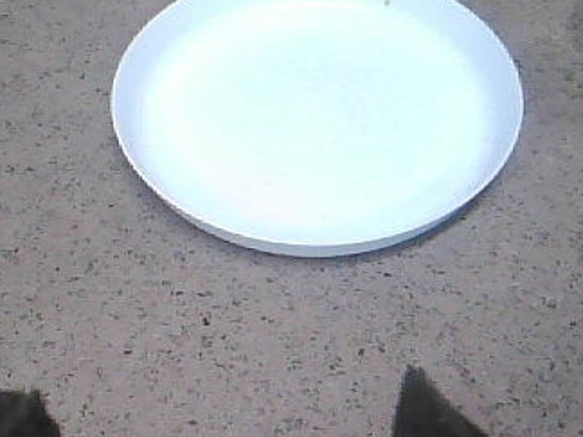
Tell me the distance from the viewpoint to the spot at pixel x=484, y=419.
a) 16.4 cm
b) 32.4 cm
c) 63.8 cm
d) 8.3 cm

b)

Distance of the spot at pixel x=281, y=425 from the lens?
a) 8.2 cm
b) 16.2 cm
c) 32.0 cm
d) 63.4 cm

c)

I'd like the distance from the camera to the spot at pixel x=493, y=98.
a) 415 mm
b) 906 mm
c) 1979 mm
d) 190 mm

a)

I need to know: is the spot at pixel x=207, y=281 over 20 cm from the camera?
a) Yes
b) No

a)

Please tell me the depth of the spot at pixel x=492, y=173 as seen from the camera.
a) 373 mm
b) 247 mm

a)

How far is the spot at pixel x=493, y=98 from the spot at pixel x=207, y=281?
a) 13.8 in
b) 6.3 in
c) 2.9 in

b)

